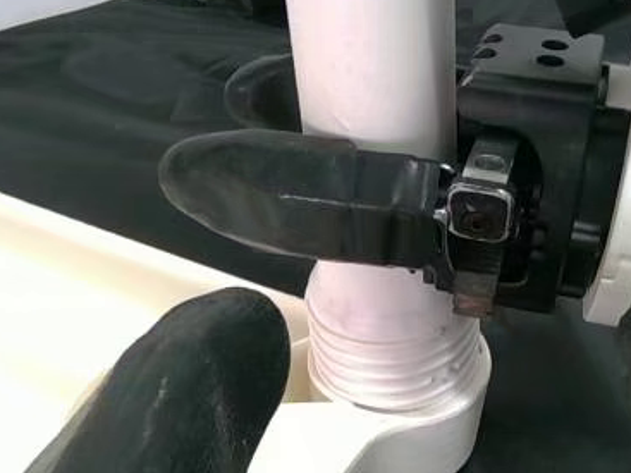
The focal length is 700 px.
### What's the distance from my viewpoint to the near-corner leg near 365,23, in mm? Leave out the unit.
143

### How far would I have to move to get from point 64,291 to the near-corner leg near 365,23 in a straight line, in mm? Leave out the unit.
155

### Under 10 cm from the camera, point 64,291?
No

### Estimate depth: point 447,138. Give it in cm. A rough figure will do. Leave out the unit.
16

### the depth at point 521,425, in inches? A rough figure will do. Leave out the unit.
9

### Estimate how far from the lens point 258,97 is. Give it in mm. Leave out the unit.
178

